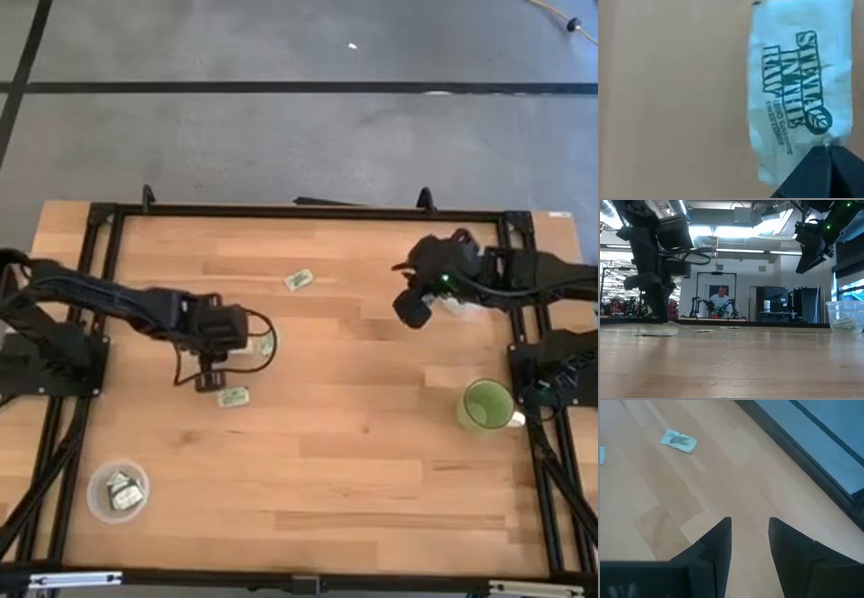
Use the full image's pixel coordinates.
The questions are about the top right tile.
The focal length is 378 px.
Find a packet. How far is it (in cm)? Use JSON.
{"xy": [798, 83], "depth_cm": 11.5}
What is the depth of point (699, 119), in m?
0.132
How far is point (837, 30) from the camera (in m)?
0.115
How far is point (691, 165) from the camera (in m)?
0.133
